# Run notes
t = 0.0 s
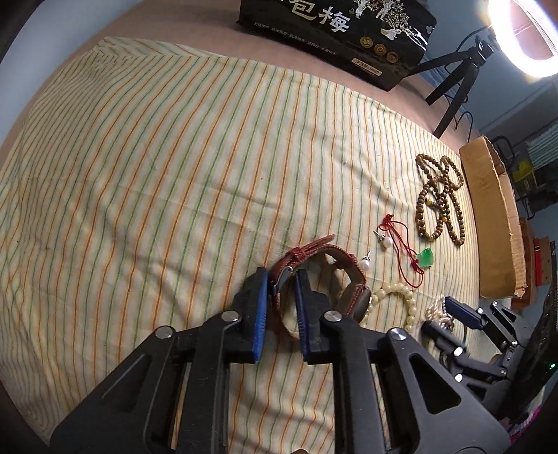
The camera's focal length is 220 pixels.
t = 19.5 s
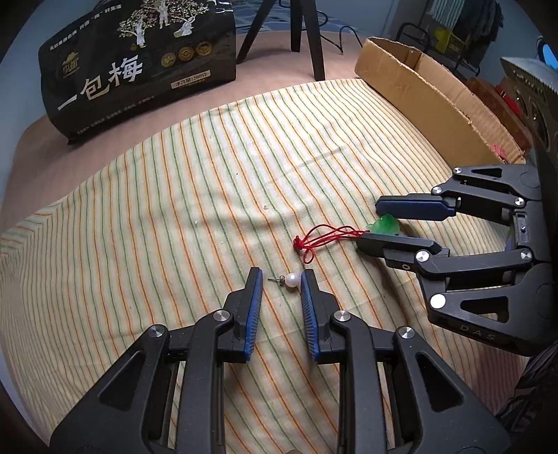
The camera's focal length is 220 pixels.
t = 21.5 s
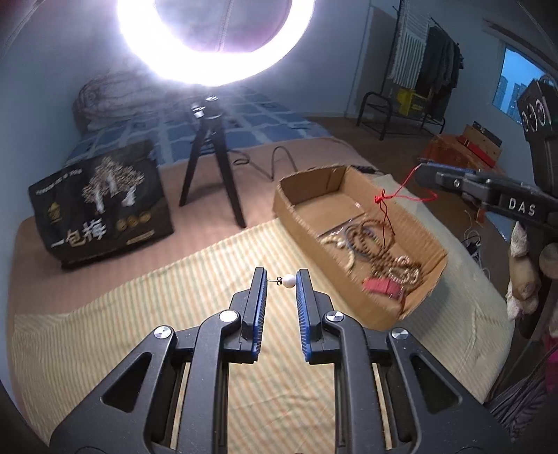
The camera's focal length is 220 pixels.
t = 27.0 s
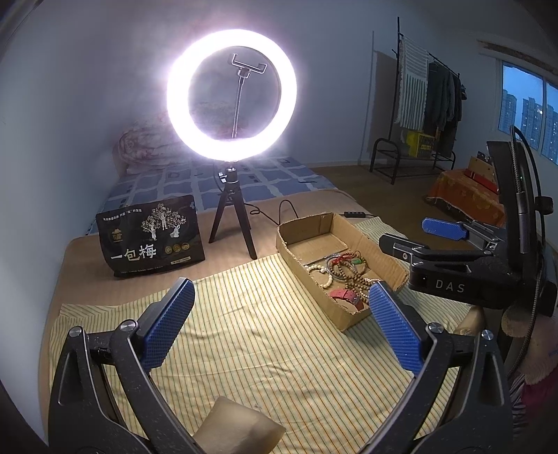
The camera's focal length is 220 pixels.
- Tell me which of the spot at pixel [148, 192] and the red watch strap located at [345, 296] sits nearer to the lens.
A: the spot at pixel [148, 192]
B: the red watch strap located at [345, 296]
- B
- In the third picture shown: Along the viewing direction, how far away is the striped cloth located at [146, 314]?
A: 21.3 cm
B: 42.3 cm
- A
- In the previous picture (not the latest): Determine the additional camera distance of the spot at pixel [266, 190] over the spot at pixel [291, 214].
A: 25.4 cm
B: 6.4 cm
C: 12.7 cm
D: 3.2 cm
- C
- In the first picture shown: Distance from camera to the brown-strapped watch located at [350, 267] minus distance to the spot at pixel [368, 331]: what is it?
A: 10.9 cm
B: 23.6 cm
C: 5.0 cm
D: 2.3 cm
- C
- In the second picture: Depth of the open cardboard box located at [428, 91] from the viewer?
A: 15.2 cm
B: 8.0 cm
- A
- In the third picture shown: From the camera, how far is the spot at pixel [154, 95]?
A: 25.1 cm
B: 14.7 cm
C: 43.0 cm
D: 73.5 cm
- D
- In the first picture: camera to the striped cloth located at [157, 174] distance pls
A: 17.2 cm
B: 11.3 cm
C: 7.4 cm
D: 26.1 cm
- B
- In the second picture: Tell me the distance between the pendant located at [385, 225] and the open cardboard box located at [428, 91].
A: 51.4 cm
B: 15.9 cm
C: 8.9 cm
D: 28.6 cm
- B
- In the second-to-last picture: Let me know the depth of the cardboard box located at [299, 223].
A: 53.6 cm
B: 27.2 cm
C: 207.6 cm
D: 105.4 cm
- B
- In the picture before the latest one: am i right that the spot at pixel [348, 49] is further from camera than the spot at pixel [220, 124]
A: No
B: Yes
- B
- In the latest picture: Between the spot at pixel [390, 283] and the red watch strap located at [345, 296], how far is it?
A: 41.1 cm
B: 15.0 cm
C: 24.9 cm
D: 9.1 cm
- B
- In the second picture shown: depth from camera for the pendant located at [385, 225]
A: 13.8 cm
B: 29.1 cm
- A
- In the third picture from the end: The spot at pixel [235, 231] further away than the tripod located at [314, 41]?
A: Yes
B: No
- B
